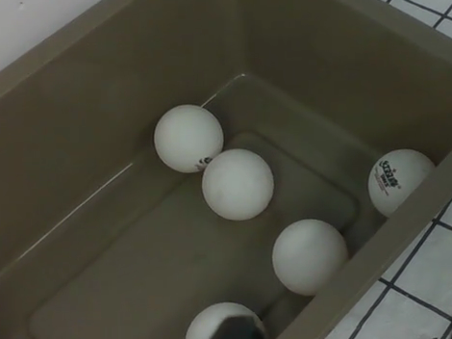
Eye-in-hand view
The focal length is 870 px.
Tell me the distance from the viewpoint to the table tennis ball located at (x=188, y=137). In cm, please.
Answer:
I'd say 49.8 cm.
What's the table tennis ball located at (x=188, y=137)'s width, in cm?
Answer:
Close to 3.9 cm.
